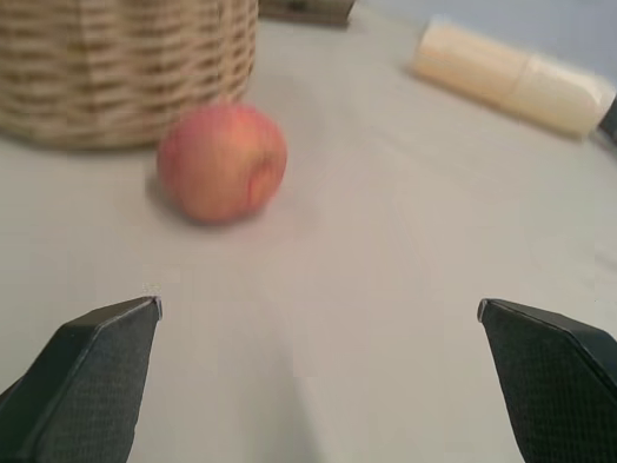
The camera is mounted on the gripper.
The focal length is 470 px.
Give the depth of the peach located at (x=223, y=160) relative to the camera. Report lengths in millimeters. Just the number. 210
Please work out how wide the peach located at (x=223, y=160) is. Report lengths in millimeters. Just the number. 56
